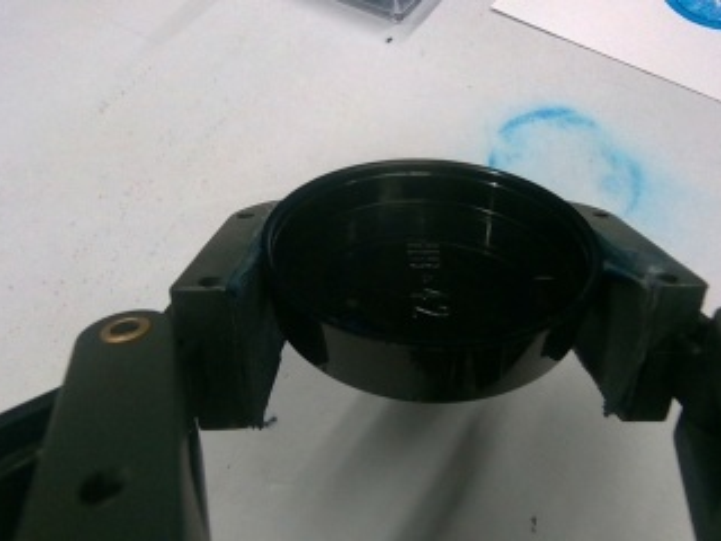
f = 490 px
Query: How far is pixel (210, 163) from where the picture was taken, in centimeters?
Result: 17.0 cm
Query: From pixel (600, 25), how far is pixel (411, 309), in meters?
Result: 0.145 m
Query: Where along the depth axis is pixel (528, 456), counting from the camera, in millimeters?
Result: 114 mm
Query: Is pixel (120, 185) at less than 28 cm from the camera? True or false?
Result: true
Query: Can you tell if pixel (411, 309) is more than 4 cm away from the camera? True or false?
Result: true
